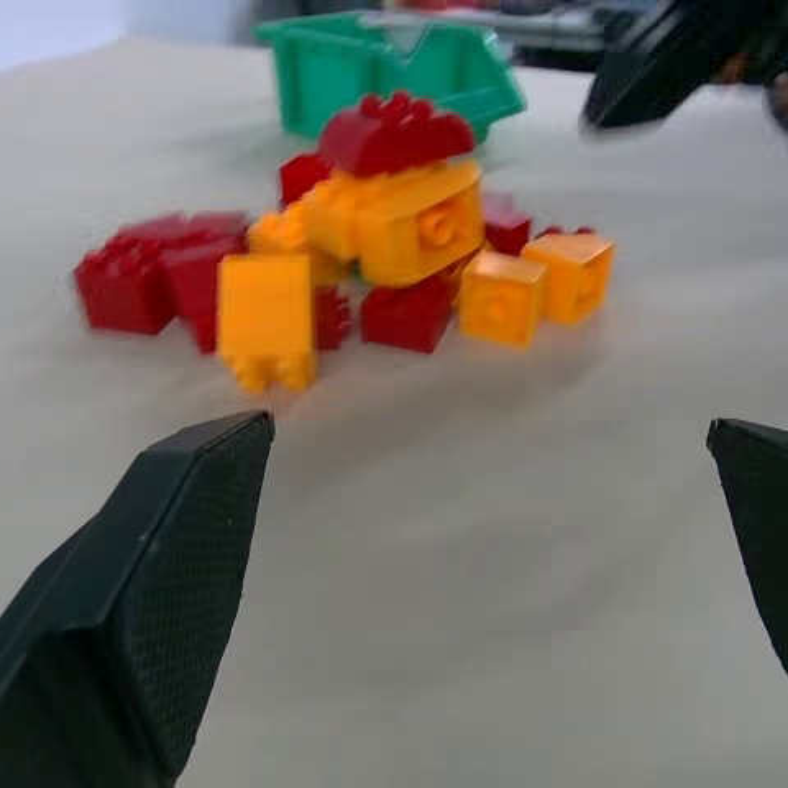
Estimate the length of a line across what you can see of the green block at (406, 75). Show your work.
Actual size ≈ 17.4 cm
Edges: (276, 74), (512, 77)
Apparent size = √((512 − 276)² + (77 − 74)²) = 236 px
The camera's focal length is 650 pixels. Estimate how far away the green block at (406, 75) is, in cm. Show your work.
Distance from the camera = focal length × actual size ÷ apparent size = 650 × 17.4 ÷ 236 = 47.9 cm
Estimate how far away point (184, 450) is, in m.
0.08
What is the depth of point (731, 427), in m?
0.10
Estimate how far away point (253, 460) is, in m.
0.09
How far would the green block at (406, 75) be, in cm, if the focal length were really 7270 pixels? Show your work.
Distance from the camera = focal length × actual size ÷ apparent size = 7270 × 17.4 ÷ 236 = 536.0 cm
